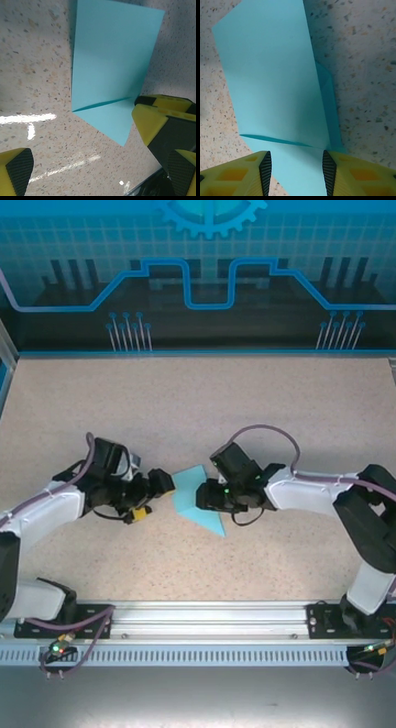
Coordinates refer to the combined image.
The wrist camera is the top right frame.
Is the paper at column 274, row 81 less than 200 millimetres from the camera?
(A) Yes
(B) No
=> (A)
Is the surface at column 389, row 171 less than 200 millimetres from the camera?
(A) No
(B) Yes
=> (B)
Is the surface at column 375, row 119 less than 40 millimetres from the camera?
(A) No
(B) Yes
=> (A)
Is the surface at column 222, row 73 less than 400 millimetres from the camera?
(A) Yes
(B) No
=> (A)
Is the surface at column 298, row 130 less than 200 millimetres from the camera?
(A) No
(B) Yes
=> (B)
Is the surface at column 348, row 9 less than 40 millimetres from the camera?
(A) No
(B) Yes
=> (A)
